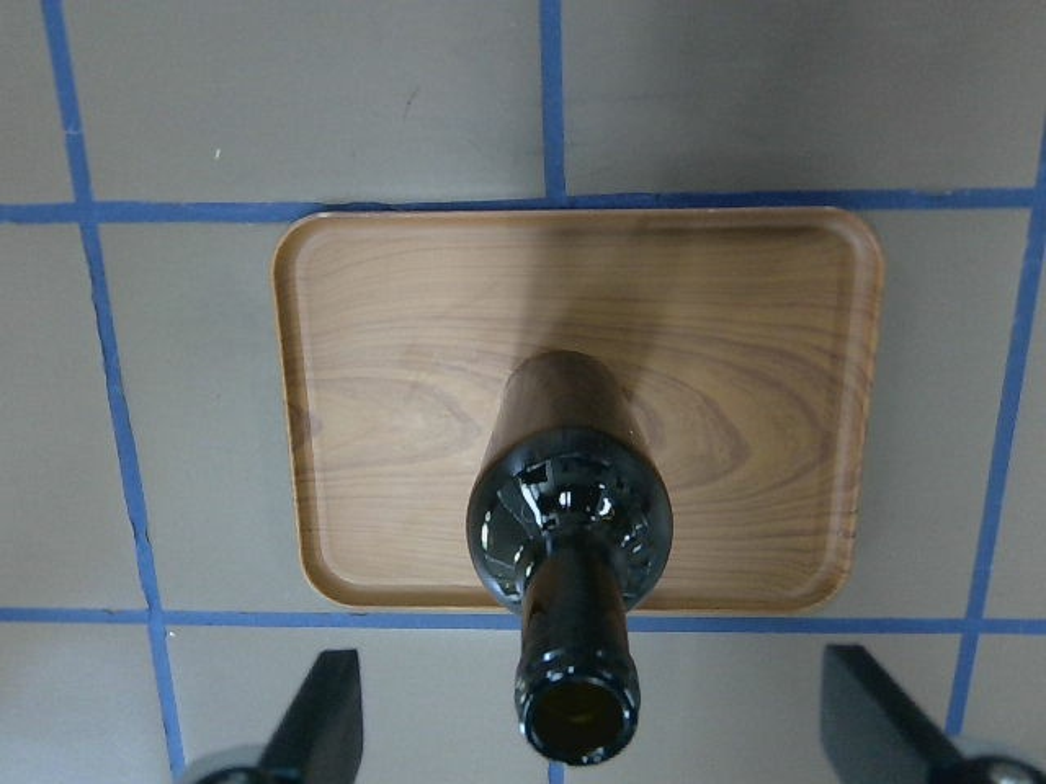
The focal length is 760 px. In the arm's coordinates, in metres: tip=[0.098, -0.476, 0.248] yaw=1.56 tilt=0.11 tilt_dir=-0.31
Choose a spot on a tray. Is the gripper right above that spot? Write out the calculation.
Tray: pixel (731, 319)
Spot straight below the gripper: (576, 523)
Gap right in the image ≈ 0.086 m
Gap up in the image ≈ 0.041 m
Image right, in the arm's axes = (cos(yaw), sin(yaw)) = (cos(1.56), sin(1.56)) = (0.011, 1.000)
Image up, in the arm's axes = (-sin(yaw), cos(yaw)) = (-1.000, 0.011)
Move = gap right × image right + gap up × image up = 0.086 × (0.011, 1.000) + 0.041 × (-1.000, 0.011) = (-0.040, 0.086) m
Target = tip + move = (0.098, -0.476) + (-0.040, 0.086) = (0.058, -0.390) m
Length of the move = √((-0.040)² + 0.086²) = 0.095 m
Lined up (within 0.02 m)? 0.095 ≥ 0.02, so no
